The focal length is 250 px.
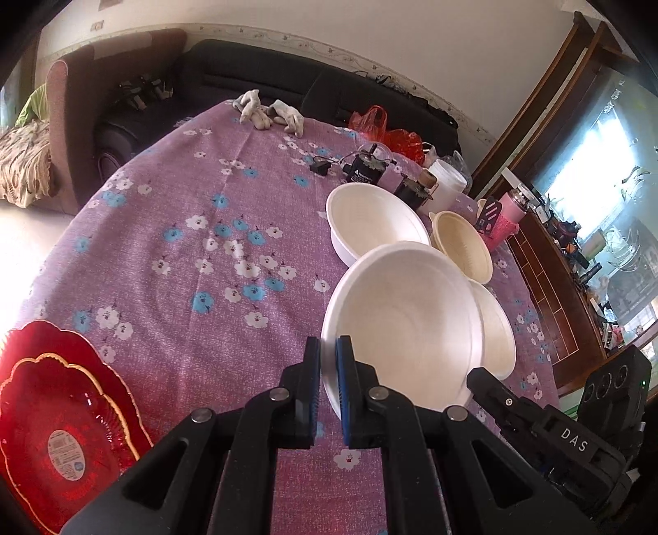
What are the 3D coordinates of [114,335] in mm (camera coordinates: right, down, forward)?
(-191, 52, 160)

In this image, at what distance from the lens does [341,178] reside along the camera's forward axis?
0.449 meters

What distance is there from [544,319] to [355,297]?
1.180 metres

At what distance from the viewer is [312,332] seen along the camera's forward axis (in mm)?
248

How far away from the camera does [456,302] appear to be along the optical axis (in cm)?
17.1

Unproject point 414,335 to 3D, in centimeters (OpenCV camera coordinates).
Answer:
(6.2, 4.2, 17.1)

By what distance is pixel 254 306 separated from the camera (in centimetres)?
24.1

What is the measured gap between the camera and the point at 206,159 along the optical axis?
33.8 cm

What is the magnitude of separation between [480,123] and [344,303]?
2062 mm

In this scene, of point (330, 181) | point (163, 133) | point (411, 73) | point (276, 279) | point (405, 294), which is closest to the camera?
point (405, 294)

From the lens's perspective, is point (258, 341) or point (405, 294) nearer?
point (405, 294)

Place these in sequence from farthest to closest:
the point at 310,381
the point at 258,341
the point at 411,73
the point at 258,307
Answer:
the point at 411,73, the point at 258,307, the point at 258,341, the point at 310,381

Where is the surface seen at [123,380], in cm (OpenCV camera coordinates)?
(-16.9, 8.6, 14.5)

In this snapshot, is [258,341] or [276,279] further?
[276,279]

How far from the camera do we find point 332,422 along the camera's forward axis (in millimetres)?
199

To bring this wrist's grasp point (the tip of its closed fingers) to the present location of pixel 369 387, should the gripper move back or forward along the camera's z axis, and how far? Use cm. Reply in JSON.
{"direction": "back", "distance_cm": 4.7}

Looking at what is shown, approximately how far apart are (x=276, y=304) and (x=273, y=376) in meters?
0.073

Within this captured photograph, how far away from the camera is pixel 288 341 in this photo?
23.1 cm

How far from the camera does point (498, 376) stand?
0.239 metres

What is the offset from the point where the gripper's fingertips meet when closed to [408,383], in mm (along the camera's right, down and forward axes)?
(56, 39, 28)

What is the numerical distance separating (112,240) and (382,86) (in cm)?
161.4

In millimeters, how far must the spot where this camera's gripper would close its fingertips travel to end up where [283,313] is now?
122

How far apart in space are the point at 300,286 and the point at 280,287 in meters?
0.023

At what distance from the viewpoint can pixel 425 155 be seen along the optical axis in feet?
3.965

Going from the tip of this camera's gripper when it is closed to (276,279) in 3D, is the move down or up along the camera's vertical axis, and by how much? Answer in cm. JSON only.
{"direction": "up", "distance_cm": 3.3}

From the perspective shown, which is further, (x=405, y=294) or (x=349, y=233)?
(x=349, y=233)

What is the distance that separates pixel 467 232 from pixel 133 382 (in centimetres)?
54.1
